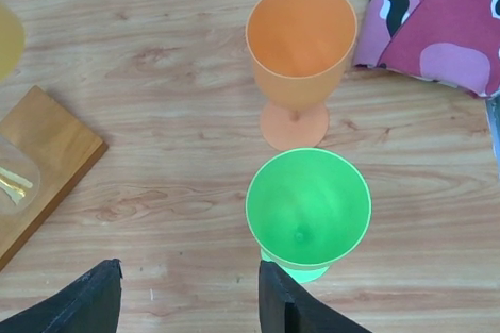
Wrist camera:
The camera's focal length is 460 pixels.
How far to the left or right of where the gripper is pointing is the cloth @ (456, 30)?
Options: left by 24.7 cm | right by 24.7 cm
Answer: right by 24.7 cm
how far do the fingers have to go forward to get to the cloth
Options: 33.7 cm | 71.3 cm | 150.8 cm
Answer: 33.7 cm
